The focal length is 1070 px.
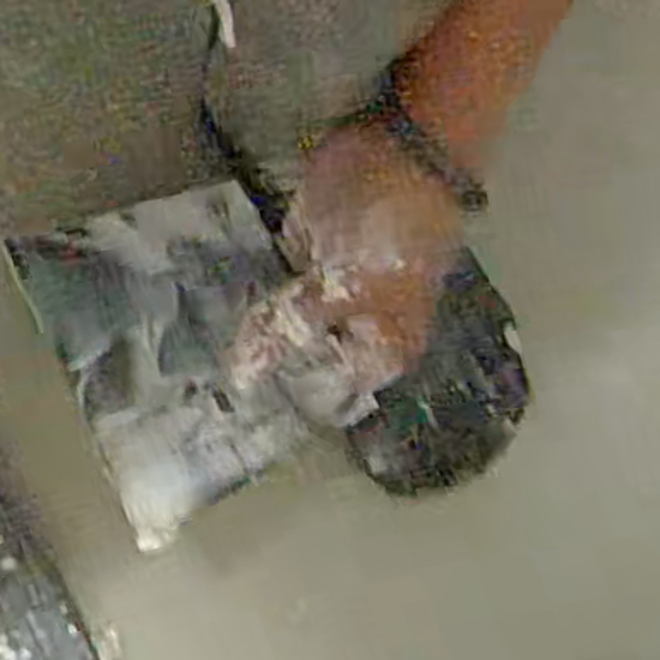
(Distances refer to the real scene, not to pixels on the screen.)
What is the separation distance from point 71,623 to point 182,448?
0.100 m

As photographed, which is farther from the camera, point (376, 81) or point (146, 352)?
point (146, 352)

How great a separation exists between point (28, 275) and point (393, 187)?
15.1 centimetres

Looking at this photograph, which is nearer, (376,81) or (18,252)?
(376,81)

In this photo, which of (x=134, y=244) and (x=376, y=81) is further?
(x=134, y=244)

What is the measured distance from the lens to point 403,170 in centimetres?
36.4

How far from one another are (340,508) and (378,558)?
0.027 m

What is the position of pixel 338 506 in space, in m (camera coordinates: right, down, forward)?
(0.004, 0.076, 0.459)

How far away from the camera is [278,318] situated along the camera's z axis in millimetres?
387

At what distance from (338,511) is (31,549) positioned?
0.426 ft

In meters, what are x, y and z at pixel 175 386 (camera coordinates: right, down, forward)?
(-0.057, 0.021, 0.394)

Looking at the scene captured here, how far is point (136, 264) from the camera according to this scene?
0.425 metres

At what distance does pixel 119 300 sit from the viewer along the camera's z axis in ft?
1.359

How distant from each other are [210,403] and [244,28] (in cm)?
13.3

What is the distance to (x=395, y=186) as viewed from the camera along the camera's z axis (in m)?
0.368

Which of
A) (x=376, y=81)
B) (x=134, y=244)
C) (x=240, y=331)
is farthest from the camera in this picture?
(x=134, y=244)

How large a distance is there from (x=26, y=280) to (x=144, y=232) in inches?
2.03

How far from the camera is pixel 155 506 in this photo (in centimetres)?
36.4

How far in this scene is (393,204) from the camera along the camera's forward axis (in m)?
0.372

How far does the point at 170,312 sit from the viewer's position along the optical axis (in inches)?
16.19

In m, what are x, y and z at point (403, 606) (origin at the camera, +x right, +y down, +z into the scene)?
(0.031, 0.116, 0.445)

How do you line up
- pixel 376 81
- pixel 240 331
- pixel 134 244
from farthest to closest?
pixel 134 244 > pixel 240 331 > pixel 376 81

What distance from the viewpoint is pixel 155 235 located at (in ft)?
1.415
